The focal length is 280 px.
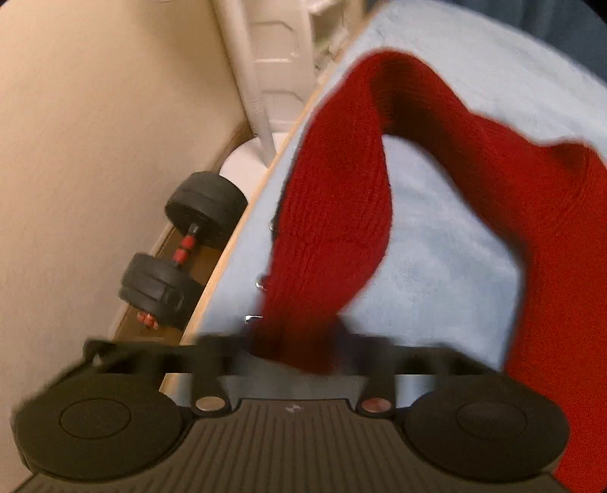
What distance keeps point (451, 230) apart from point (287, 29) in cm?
66.0

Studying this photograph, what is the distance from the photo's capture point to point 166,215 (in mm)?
649

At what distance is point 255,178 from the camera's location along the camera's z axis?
2.737ft

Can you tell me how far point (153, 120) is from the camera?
0.523 meters

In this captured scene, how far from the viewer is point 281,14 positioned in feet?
1.678

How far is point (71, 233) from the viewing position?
0.407 metres

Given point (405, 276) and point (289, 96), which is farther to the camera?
point (289, 96)

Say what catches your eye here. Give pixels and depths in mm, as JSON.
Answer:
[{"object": "black dumbbell", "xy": [182, 254], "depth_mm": 657}, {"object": "white fan stand", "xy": [250, 76], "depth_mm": 536}]

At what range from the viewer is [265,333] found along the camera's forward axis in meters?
0.159

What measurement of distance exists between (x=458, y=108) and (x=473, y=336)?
0.633 ft

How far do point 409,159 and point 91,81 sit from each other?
1.736 feet

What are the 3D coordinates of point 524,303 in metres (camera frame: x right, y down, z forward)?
(0.180, 0.041, 0.165)

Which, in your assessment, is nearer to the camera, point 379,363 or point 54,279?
point 379,363

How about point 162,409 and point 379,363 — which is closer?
point 162,409

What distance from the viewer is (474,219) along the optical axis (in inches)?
8.09

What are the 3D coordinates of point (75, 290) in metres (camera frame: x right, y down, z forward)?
(-0.443, 0.080, 0.437)

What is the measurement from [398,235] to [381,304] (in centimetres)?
5.7

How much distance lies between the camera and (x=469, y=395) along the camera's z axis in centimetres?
5.6
